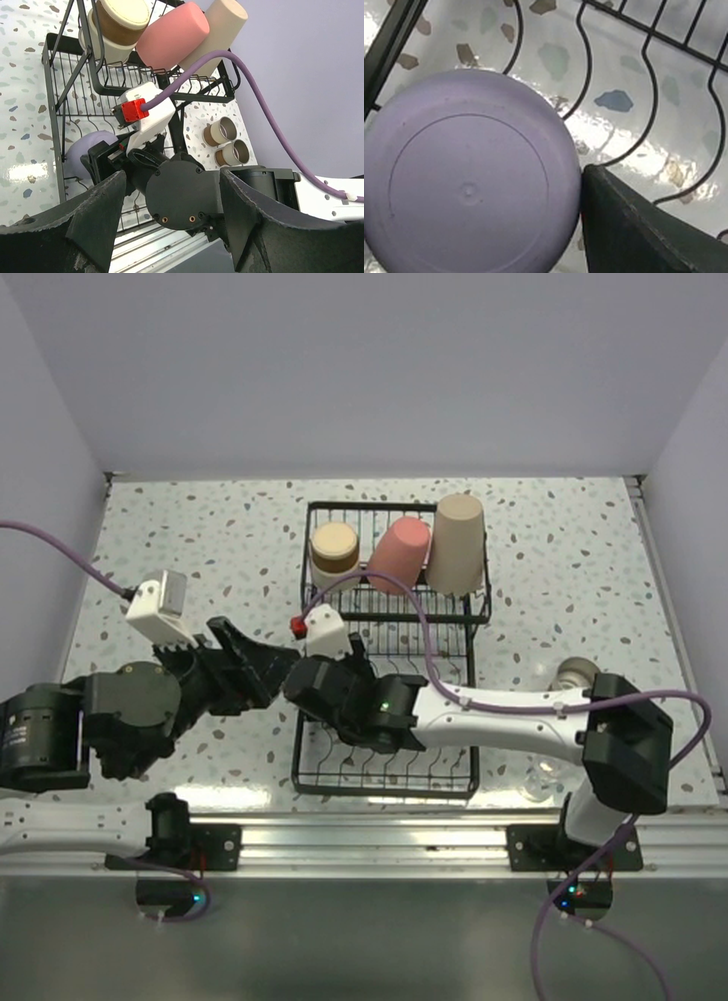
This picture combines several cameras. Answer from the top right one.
distance the spot at pixel (640, 247) to the lavender cup at (469, 188) (metres): 0.045
depth offset the lavender cup at (469, 188) relative to the spot at pixel (640, 247) (metres): 0.028
measured depth of the spot at pixel (372, 212) (metres): 0.127
how much farther the spot at pixel (403, 72) is than the spot at pixel (480, 268) (metres): 0.135
